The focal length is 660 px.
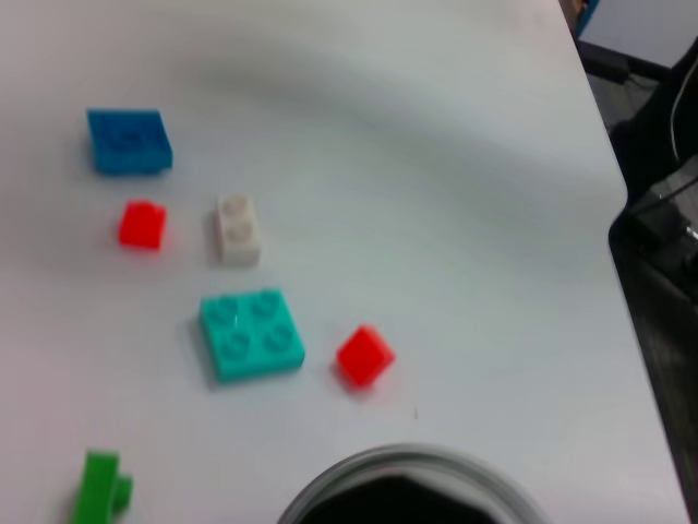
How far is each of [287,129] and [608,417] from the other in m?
0.205

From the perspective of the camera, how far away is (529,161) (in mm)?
384

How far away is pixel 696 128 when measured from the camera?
122.2cm

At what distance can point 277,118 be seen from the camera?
352 millimetres

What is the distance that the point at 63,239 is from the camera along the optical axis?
0.855 feet

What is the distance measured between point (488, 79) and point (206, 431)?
0.319 metres

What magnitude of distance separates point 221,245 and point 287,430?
8.3cm

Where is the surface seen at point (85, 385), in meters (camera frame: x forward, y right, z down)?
(0.221, -0.085, 0.039)

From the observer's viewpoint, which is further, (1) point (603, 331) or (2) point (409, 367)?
(1) point (603, 331)

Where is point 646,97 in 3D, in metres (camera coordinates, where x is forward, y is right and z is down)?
(2.161, 0.978, -0.545)

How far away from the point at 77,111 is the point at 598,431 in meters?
0.268

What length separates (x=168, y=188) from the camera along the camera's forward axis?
295 millimetres

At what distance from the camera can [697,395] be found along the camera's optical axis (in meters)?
1.233

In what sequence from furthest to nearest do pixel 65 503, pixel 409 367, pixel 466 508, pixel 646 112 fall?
pixel 646 112 > pixel 409 367 > pixel 466 508 > pixel 65 503

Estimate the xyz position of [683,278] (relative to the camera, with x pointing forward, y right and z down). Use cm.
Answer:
(134.4, 68.3, 2.5)

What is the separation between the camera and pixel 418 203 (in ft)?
1.089

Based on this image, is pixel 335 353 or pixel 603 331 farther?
pixel 603 331

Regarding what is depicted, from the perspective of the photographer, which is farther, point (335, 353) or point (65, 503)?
point (335, 353)

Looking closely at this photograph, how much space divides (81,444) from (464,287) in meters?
0.169

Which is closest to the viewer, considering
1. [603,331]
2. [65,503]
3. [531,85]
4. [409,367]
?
[65,503]

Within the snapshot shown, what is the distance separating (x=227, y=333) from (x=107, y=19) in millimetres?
234

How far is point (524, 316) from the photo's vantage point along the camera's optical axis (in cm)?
29.4

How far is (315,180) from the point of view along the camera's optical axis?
32.4cm
